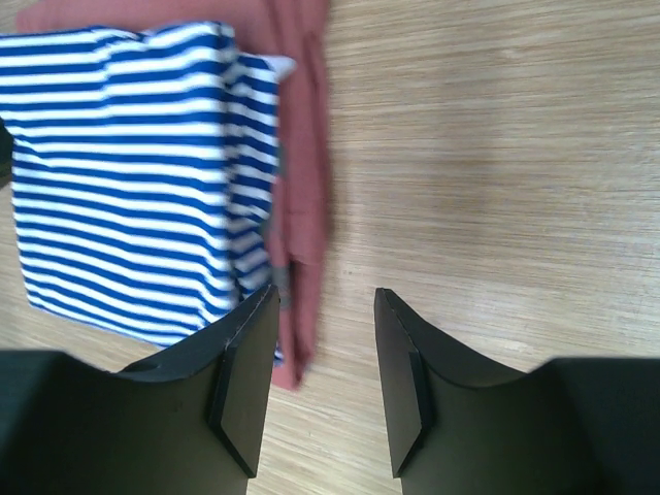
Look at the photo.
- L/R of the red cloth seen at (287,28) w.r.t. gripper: left
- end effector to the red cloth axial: 12.5cm
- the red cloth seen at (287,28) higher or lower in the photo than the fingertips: higher
